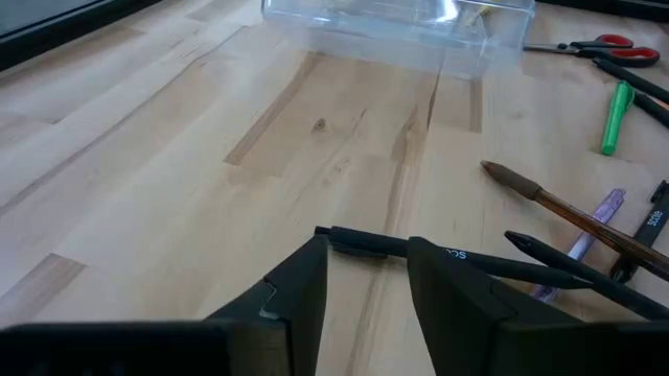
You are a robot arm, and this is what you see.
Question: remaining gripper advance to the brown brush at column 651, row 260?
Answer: That'd be 59 millimetres.

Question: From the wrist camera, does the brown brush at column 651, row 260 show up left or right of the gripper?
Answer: The brown brush at column 651, row 260? right.

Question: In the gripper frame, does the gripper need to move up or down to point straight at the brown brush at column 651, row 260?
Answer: Shift down.

